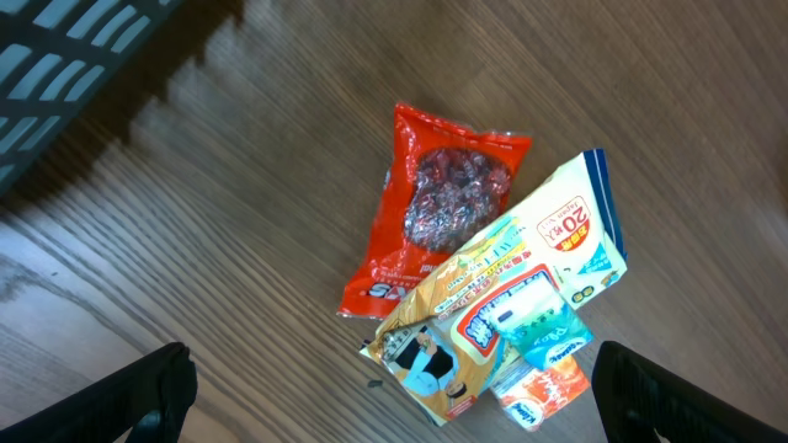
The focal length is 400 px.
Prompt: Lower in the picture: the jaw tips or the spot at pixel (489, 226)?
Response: the jaw tips

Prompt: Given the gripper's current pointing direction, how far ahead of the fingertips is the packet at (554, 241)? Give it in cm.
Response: 17.7 centimetres

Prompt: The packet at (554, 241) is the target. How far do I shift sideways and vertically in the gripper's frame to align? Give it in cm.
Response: right: 11.3 centimetres, down: 6.4 centimetres

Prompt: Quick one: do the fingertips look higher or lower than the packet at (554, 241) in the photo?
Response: lower

